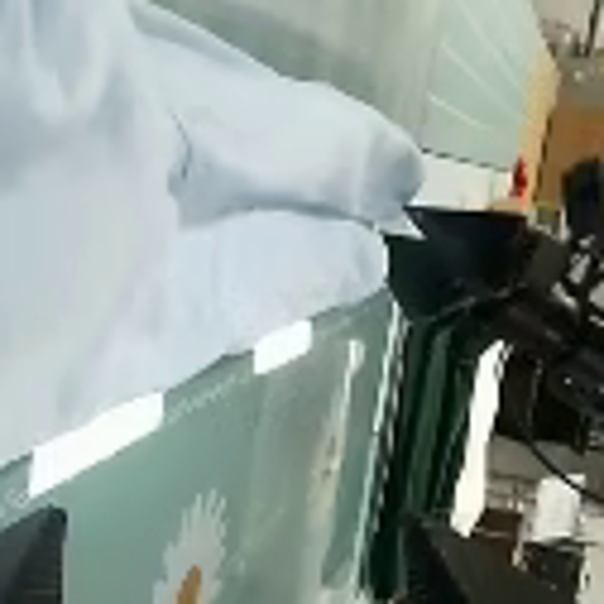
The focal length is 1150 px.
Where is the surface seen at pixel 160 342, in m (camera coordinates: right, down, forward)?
(-0.059, 0.017, 0.476)

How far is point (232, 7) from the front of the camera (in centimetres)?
49.3

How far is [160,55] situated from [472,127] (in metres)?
0.90

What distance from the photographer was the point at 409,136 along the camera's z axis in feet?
3.07

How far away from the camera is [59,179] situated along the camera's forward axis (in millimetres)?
366

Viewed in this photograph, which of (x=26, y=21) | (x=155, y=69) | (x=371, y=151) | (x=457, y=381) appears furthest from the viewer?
(x=457, y=381)

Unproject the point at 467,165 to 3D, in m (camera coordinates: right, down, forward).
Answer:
(0.181, -0.150, 1.286)

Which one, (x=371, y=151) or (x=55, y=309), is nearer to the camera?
(x=55, y=309)

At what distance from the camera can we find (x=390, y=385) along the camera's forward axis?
109.3 centimetres

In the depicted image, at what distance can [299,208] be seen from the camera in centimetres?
65.4

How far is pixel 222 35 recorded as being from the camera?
49.0 centimetres

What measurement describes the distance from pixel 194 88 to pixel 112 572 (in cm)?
20.1

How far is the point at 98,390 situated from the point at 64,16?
0.14 m

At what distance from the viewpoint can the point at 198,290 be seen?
1.680ft

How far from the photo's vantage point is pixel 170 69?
44.0 cm

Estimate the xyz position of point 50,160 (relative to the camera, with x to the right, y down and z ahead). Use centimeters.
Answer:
(-7.8, -4.4, 35.8)

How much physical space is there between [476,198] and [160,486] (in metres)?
0.97

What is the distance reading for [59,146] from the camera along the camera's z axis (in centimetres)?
36.3

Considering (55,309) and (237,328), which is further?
(237,328)

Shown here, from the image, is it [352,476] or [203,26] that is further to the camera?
[352,476]

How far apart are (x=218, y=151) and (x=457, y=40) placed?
638 millimetres

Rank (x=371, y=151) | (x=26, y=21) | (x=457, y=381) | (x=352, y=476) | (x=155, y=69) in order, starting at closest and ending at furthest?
(x=26, y=21) < (x=155, y=69) < (x=371, y=151) < (x=352, y=476) < (x=457, y=381)

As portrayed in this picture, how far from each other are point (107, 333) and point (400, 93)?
504 millimetres
